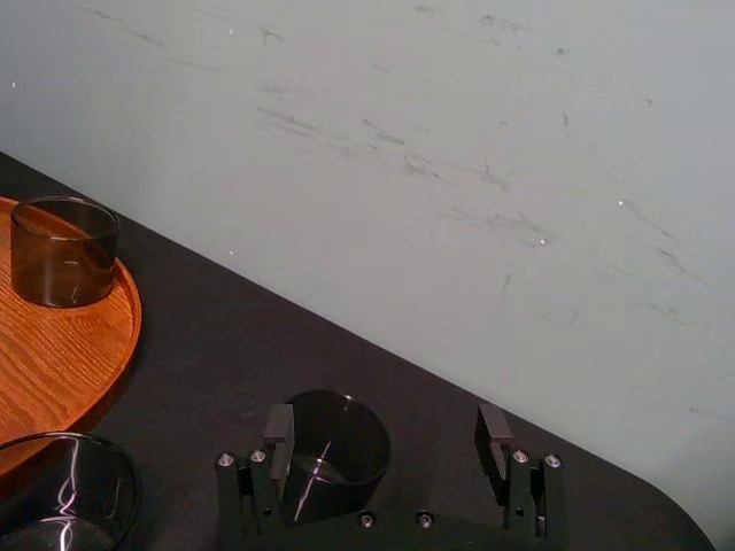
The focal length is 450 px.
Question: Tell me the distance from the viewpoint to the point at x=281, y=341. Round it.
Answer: 40 centimeters.

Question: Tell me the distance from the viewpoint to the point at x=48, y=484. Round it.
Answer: 21 centimeters.

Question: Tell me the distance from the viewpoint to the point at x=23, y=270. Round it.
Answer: 32 centimeters.

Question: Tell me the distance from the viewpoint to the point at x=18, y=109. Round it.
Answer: 50 centimeters.

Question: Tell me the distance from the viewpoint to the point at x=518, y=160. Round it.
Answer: 37 centimeters.

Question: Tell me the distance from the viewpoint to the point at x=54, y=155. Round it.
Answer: 50 centimeters.

